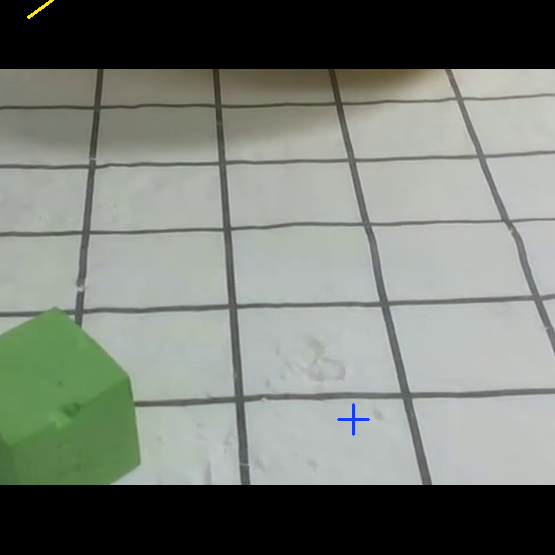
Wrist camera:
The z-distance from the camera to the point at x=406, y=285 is 31 cm.
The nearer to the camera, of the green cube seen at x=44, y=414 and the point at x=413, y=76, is the green cube seen at x=44, y=414.
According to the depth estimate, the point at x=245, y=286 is 30 cm from the camera.
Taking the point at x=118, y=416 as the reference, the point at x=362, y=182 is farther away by 11 cm.
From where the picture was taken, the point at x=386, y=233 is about 33 cm away.
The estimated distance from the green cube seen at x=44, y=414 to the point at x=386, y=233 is 14 cm.
